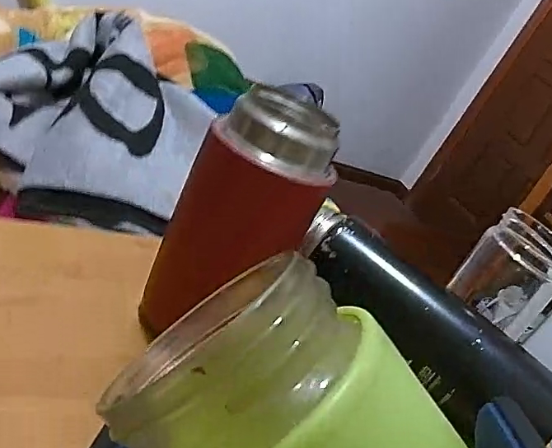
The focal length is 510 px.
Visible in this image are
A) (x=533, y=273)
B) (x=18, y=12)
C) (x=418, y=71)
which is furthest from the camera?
(x=418, y=71)

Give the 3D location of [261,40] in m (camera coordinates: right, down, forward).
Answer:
(-0.064, -0.724, 1.907)

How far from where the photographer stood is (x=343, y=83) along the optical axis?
86.74 inches

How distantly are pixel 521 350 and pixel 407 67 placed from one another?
7.256 feet

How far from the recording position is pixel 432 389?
0.29 meters

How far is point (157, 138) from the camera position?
53.1 centimetres

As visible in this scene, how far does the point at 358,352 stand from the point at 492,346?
0.23 m

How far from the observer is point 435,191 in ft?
8.53

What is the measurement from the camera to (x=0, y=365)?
0.618 ft

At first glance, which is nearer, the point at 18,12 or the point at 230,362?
the point at 230,362

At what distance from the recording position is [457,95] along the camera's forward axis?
2.53m

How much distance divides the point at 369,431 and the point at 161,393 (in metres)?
0.04

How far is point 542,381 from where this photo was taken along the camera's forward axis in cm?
26.5

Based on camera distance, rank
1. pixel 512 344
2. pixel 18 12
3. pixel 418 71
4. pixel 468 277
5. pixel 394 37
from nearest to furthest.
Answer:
pixel 512 344 → pixel 468 277 → pixel 18 12 → pixel 394 37 → pixel 418 71

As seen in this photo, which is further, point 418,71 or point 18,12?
point 418,71

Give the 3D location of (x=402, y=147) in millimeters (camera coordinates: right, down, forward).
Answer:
(663, -416, 2609)

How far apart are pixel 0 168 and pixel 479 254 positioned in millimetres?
413

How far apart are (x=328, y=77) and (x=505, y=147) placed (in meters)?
0.94

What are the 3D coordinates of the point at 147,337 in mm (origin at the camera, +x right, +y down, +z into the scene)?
(-66, 56, 247)

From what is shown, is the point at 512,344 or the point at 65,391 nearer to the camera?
the point at 65,391

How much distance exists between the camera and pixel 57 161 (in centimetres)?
40.3

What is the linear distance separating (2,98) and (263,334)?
471 millimetres

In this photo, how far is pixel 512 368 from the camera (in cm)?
27.0
